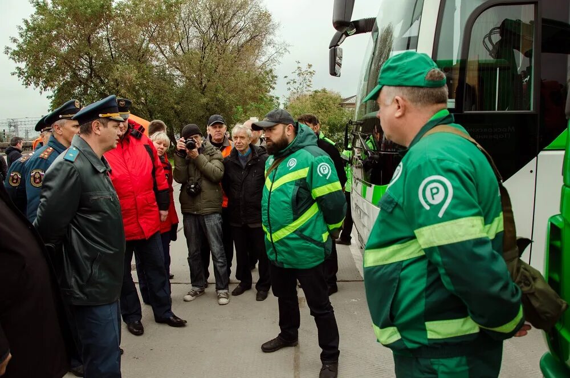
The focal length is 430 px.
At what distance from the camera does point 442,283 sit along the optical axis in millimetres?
1472

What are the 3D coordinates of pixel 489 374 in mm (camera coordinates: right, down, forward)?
(742, 673, 1553)

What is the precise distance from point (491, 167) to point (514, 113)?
6.13 ft

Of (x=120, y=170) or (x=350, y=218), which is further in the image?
(x=350, y=218)

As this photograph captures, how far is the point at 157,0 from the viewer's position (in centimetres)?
2742

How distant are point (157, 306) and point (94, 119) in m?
2.18

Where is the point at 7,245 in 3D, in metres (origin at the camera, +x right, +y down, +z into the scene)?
(-1.13, 0.23, 1.75)

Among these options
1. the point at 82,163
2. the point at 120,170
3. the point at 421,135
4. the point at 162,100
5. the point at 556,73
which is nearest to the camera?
the point at 421,135

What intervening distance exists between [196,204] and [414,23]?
9.16ft

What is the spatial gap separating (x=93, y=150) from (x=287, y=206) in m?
1.33

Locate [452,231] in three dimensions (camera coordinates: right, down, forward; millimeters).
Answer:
(527, 133, 1343)

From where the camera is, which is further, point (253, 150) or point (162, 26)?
point (162, 26)

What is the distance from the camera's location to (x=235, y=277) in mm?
5395

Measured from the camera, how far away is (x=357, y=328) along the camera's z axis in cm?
398

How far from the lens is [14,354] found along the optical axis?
5.88ft

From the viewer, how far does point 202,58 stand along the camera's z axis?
27.9m

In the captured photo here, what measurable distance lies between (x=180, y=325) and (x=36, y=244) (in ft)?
7.90

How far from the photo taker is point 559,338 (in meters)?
1.71

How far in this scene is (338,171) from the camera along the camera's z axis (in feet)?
15.2

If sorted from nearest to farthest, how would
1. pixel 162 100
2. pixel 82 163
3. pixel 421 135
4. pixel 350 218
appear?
pixel 421 135, pixel 82 163, pixel 350 218, pixel 162 100

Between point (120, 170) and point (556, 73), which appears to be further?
point (120, 170)

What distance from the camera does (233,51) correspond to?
30.9 m

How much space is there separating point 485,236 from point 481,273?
11cm
